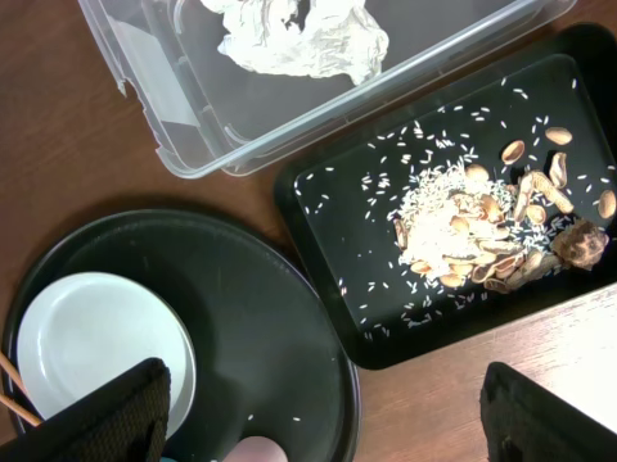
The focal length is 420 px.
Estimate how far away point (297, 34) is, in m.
0.342
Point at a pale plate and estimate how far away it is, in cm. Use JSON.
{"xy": [99, 325], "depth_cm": 41.5}
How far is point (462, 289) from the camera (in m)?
0.360
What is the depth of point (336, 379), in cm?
38.7
